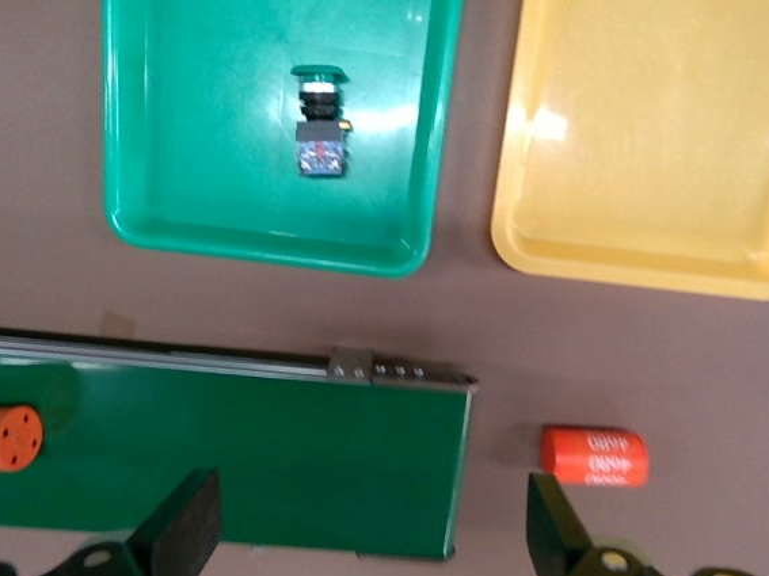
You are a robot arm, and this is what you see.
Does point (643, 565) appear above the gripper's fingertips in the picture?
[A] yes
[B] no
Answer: B
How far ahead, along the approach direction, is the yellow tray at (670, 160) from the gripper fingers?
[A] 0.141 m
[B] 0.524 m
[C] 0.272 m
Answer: C
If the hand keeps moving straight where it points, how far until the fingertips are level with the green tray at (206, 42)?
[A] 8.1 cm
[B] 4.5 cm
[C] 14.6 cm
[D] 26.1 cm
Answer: D
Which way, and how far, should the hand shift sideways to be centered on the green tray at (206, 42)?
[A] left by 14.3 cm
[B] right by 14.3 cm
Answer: A
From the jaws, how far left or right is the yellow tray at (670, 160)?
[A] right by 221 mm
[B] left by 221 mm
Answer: A
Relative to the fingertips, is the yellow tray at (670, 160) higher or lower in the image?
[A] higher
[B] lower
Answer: A
